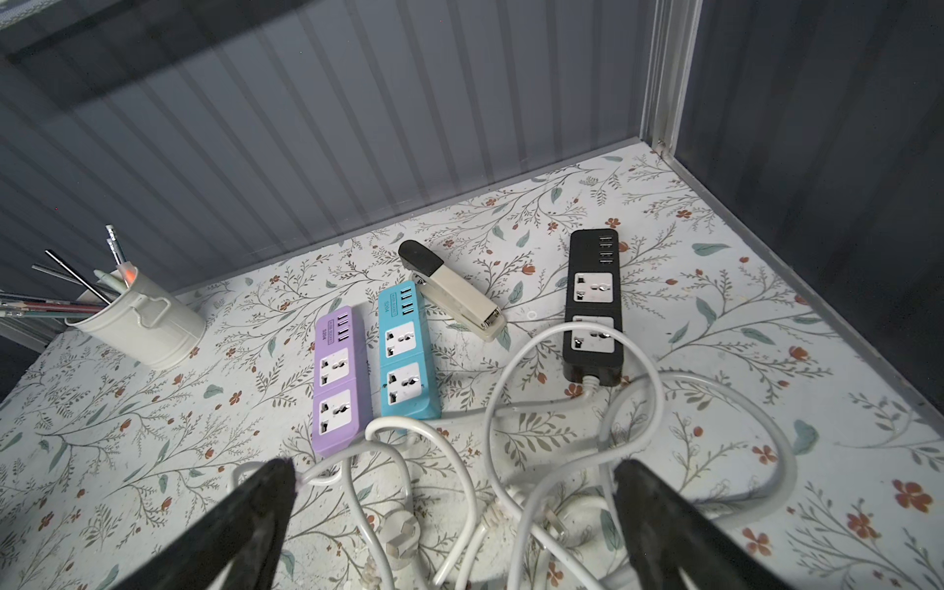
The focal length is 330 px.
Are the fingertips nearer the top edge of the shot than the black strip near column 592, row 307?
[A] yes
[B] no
B

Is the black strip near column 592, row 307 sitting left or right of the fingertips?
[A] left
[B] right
B

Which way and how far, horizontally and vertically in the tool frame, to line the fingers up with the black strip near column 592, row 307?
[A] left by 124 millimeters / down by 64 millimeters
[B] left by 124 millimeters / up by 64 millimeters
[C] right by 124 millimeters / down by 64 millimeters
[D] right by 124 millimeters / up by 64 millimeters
C

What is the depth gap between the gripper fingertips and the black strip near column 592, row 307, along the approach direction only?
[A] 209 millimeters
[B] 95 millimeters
A

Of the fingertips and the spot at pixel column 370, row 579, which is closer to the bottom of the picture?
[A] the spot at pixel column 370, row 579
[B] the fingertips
A

